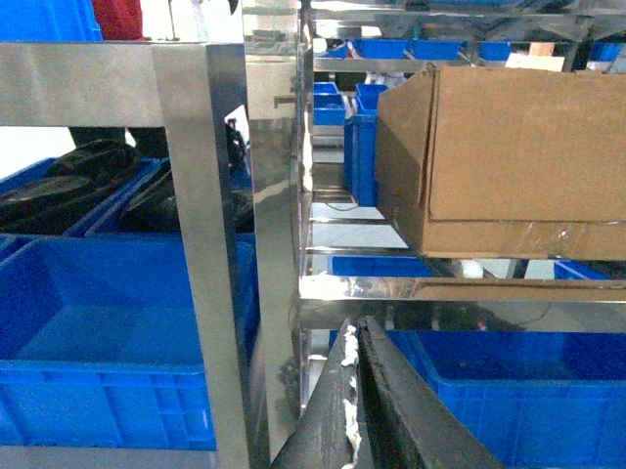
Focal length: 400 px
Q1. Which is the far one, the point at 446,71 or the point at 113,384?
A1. The point at 113,384

